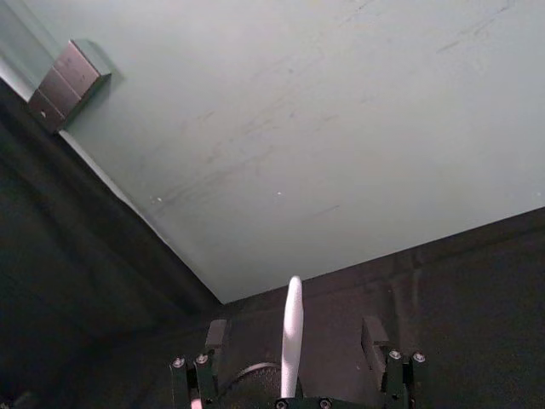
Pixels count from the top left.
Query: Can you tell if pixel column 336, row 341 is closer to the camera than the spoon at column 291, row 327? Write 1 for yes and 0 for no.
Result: 0
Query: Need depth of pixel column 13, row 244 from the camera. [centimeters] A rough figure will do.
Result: About 81 centimeters
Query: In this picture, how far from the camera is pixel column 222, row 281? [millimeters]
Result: About 1033 millimeters
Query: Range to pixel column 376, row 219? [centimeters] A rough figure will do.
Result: About 76 centimeters
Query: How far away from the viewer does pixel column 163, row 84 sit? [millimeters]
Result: About 737 millimeters
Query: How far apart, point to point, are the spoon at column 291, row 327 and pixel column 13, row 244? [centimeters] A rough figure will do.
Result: About 90 centimeters
